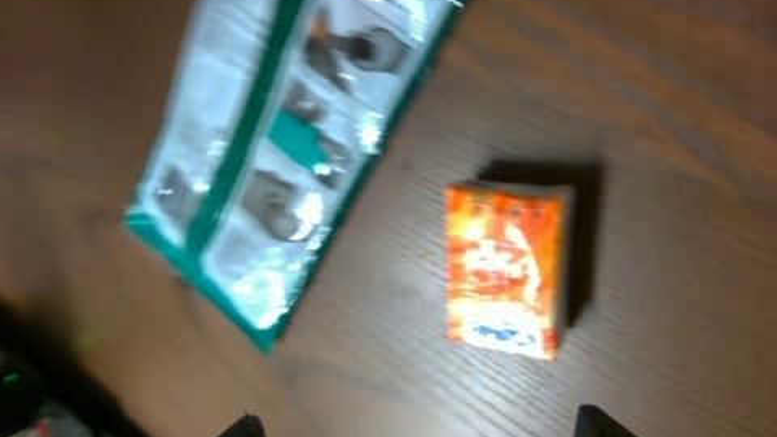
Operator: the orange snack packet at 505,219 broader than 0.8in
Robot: yep
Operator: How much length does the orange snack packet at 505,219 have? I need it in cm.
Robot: 7.4
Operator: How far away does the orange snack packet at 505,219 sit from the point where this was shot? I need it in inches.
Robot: 8.6
